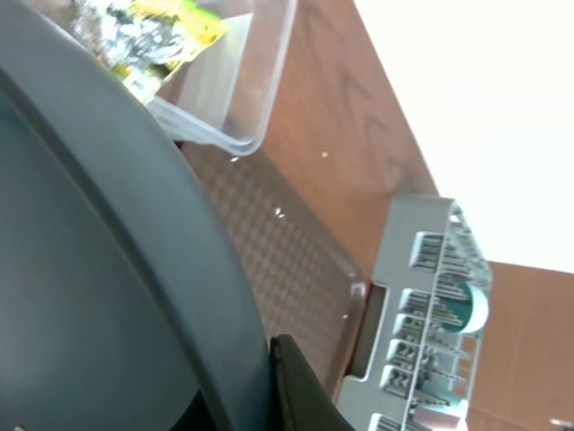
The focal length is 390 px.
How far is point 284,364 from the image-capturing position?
0.07 m

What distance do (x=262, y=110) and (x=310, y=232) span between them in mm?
259

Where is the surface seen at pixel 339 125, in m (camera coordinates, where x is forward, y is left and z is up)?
(0.524, -0.068, 0.120)

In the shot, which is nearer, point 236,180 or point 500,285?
point 236,180

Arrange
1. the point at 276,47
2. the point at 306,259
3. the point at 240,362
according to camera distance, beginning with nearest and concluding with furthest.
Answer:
the point at 240,362 → the point at 276,47 → the point at 306,259

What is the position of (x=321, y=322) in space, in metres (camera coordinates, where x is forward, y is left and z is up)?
(0.536, -0.046, -0.147)

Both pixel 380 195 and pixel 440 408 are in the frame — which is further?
pixel 440 408

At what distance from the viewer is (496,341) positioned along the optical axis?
3.544 feet

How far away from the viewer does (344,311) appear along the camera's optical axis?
59.4 centimetres

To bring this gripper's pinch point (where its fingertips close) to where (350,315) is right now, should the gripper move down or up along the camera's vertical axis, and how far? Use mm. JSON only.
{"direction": "down", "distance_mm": 121}

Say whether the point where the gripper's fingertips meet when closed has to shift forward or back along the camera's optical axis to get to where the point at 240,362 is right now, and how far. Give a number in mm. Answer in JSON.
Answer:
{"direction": "back", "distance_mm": 30}

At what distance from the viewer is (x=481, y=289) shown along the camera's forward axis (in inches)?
34.54

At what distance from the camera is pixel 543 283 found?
109.7cm

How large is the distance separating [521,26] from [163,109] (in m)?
0.48

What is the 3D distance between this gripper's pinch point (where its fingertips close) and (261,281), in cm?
33.0

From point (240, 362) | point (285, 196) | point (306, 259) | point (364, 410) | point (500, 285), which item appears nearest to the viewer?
point (240, 362)

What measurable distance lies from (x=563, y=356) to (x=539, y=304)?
0.13 m

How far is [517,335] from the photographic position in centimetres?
106.6

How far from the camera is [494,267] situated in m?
1.17

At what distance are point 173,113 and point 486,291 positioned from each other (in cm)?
88.8

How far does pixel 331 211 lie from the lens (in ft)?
1.75

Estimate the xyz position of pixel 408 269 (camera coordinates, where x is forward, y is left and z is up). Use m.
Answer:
(0.629, -0.191, -0.086)

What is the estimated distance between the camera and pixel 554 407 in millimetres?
971

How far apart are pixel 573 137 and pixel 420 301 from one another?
13.85 inches

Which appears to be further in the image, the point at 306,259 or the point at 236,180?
the point at 306,259

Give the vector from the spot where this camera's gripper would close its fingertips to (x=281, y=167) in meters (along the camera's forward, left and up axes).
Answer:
(0.339, -0.001, 0.088)

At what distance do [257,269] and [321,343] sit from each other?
0.19m
